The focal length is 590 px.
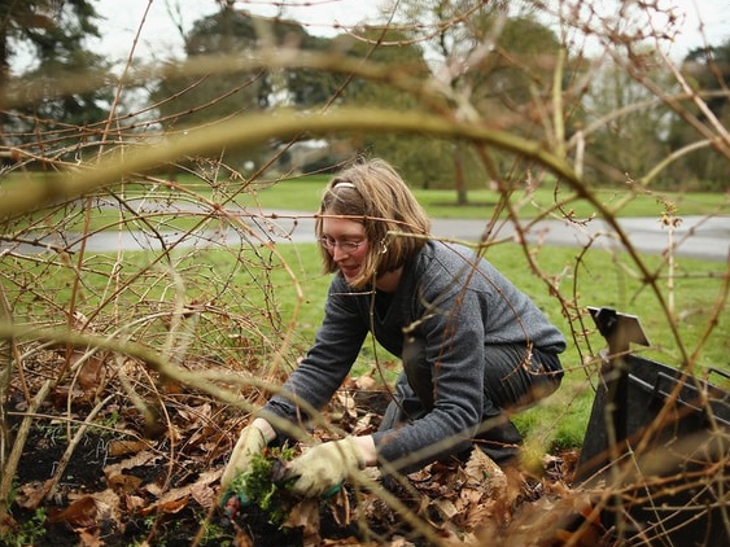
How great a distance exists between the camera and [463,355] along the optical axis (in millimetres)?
2156

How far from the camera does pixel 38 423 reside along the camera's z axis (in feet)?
8.62

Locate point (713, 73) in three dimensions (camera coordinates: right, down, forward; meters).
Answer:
(0.75, -0.43, 1.22)

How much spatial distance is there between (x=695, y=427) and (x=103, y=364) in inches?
90.4

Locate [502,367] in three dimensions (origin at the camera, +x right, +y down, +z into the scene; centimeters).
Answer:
(61, 42, 256)

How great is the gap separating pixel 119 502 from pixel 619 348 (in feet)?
6.15

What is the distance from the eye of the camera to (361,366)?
4.00 m

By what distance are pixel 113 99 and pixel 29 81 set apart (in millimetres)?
500

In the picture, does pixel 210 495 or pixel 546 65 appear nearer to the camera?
pixel 546 65

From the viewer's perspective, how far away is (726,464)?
1.36 metres

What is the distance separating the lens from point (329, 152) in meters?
1.38

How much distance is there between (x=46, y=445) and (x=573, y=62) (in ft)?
7.94

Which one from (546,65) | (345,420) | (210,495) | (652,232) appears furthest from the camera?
(652,232)

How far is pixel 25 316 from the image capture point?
9.35 ft

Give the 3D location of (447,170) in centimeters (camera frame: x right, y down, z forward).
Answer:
(352, -432, 2480)

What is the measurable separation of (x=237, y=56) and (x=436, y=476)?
190 cm

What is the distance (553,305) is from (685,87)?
494 cm

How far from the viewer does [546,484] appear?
215cm

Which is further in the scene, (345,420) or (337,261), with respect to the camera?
(345,420)

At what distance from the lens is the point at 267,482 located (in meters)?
1.86

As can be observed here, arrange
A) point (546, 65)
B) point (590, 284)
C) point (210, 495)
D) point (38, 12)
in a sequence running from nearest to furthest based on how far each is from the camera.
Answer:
point (546, 65)
point (210, 495)
point (38, 12)
point (590, 284)

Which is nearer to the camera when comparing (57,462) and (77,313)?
(57,462)

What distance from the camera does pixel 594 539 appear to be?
6.42ft
